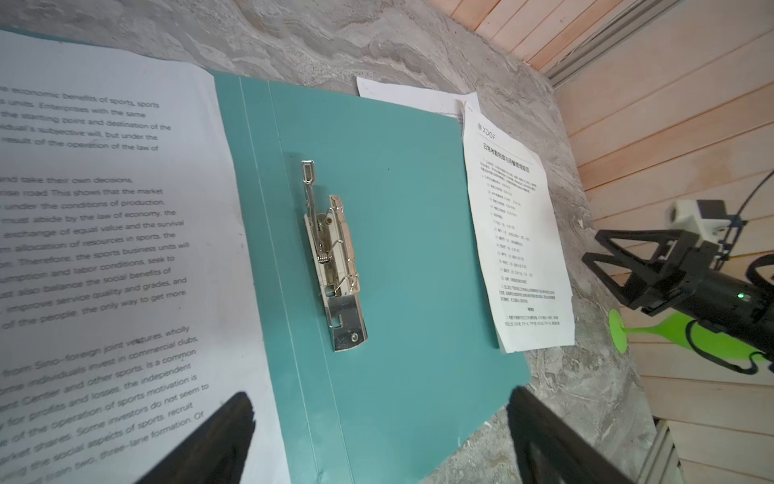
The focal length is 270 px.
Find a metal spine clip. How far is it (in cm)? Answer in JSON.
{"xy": [326, 226], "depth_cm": 20.4}
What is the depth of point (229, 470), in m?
0.081
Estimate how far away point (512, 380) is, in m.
0.301
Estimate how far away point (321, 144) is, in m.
0.231
